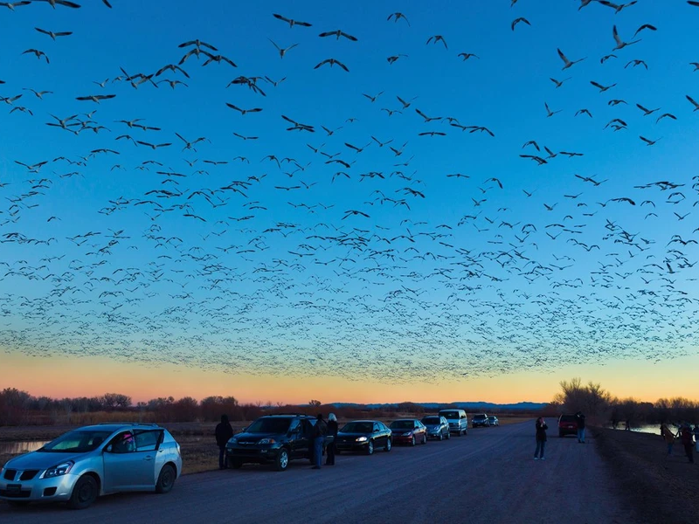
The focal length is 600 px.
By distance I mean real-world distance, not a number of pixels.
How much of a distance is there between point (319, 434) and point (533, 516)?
11.7m

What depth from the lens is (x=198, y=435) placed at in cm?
5492

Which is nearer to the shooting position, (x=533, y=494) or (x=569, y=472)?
(x=533, y=494)

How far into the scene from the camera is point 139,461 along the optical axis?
14.8 metres

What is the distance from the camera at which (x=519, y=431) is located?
60.5 m

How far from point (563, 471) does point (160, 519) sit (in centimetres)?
1532

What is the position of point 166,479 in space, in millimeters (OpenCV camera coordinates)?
(-4740, 5644, 15655)

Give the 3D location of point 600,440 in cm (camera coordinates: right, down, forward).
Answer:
(1818, 1298, 4359)

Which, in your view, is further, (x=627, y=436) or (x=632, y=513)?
(x=627, y=436)

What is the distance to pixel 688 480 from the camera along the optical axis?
2032 centimetres

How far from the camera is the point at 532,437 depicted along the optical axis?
49.5 metres

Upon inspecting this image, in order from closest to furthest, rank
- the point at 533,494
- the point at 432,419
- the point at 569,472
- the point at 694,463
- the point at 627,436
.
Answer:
the point at 533,494 → the point at 569,472 → the point at 694,463 → the point at 432,419 → the point at 627,436

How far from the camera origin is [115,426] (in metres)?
14.9

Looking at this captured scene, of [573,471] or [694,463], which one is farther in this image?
[694,463]

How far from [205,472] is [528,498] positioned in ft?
37.3

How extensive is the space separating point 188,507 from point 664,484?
12979 millimetres

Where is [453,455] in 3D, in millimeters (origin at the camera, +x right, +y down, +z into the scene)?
(4983, 9341, 28998)

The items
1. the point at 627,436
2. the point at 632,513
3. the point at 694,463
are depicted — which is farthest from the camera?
the point at 627,436

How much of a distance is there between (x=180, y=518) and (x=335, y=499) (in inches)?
154

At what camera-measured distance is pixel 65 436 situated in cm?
1441

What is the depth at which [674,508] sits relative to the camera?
12.8 meters

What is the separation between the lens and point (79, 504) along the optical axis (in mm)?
12864

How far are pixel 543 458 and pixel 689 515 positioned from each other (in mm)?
14936
